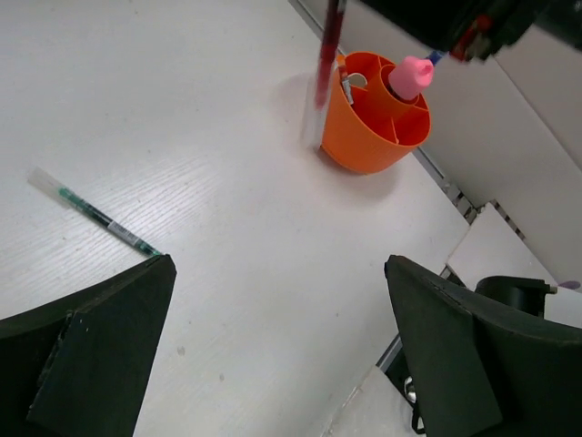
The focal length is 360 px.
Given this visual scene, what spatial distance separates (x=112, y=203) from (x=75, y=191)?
0.034 meters

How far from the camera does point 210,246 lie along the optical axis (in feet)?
1.242

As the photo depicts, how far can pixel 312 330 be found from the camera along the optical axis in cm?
39.5

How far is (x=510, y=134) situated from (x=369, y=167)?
0.281 m

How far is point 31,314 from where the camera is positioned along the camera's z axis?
86 millimetres

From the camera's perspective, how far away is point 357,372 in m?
0.400

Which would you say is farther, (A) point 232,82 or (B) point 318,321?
(A) point 232,82

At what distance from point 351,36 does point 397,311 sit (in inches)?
25.06

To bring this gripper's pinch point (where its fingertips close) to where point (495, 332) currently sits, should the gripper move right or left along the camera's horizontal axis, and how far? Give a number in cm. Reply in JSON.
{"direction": "right", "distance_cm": 4.7}

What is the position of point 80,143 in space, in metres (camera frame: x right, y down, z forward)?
(-0.216, -0.081, 0.357)

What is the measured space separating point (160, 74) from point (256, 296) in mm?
292

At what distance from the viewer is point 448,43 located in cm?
15.5

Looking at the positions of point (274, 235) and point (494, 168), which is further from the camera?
point (494, 168)

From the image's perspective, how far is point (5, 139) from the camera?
0.328 m

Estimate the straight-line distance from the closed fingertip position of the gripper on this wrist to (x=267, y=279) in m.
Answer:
0.249

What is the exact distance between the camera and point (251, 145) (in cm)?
45.2

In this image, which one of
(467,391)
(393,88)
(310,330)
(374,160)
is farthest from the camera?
(374,160)

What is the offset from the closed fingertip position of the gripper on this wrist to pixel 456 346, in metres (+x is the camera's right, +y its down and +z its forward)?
(0.047, 0.015, -0.061)

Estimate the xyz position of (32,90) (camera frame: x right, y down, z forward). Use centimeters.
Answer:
(-26.3, -13.4, 35.5)

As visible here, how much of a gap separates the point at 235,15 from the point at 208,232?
354 millimetres

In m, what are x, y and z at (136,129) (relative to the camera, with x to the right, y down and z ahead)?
(-0.173, -0.104, 0.390)

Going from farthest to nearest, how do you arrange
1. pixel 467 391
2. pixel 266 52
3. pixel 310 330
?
pixel 266 52 > pixel 310 330 > pixel 467 391

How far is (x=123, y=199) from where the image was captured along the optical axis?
0.356 m

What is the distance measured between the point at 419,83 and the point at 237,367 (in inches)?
14.31

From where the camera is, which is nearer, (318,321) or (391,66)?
(318,321)

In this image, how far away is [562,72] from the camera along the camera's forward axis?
1.649ft

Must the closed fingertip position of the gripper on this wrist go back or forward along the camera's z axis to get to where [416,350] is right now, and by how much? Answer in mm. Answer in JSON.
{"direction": "back", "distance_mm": 33}
